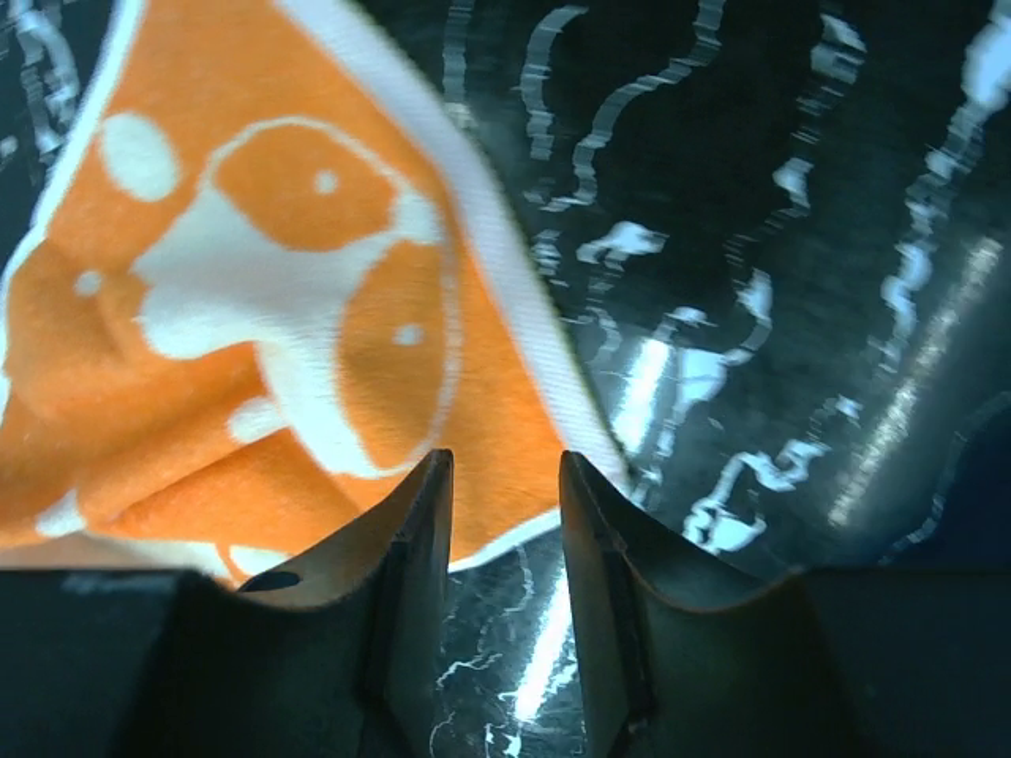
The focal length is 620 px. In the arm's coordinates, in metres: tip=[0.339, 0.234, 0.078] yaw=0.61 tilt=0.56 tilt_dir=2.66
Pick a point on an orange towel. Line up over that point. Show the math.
Orange towel: at (275, 296)
Spot straight below the gripper: (560, 372)
Gap right in the image ≈ -0.094 m
Gap up in the image ≈ 0.024 m
Image right, in the arm's axes = (cos(yaw), sin(yaw)) = (cos(0.61), sin(0.61)) = (0.820, 0.573)
Image up, in the arm's axes = (-sin(yaw), cos(yaw)) = (-0.573, 0.820)
Move = gap right · image right + gap up · image up = -0.094 · (0.820, 0.573) + 0.024 · (-0.573, 0.820) = (-0.091, -0.034) m
Goal = tip + move = (0.339, 0.234) + (-0.091, -0.034) = (0.248, 0.200) m
Length of the move = √((-0.091)² + (-0.034)²) = 0.097 m
Lined up before the move (within 0.02 m)? 0.097 ≥ 0.02, so no
